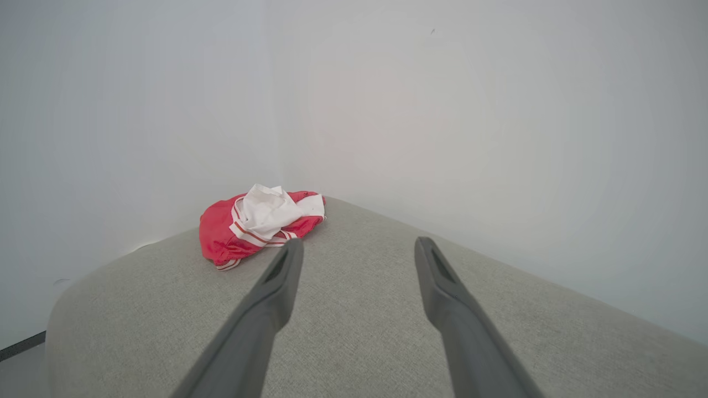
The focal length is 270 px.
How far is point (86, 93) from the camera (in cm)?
58.3
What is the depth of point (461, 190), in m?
0.556
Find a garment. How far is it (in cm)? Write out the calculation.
Location: (269, 216)
Opposite edges: (248, 192), (272, 246)
Size in the image = √((272 - 248)² + (246 - 192)²) = 59 px
Actual size ≈ 9.8 cm
Distance from the camera = focal length · actual size / size in the image = 270 · 9.8 / 59 = 44.8 cm
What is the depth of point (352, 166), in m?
0.730
